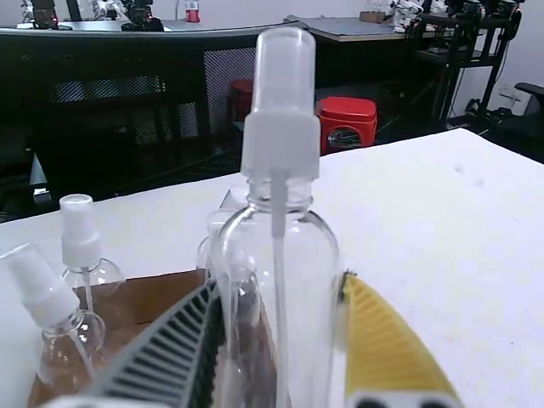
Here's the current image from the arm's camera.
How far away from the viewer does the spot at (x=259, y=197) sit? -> ~0.105 m.
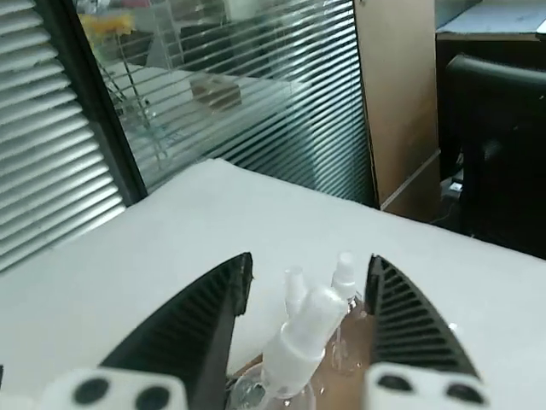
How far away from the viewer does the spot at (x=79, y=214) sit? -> ~0.709 m.
